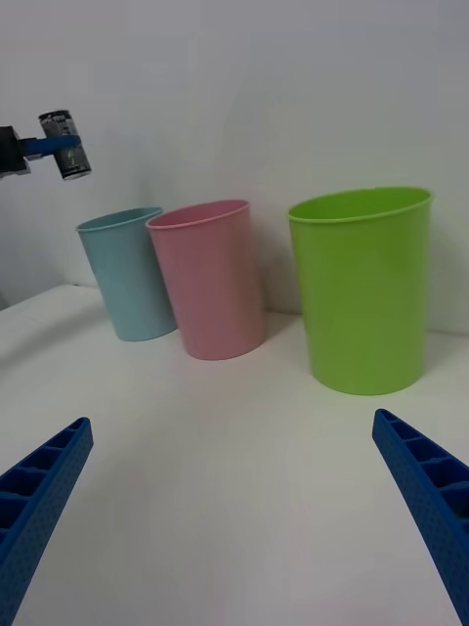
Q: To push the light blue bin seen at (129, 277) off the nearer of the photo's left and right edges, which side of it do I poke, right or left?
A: Right.
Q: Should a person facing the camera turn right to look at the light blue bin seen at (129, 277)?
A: Yes.
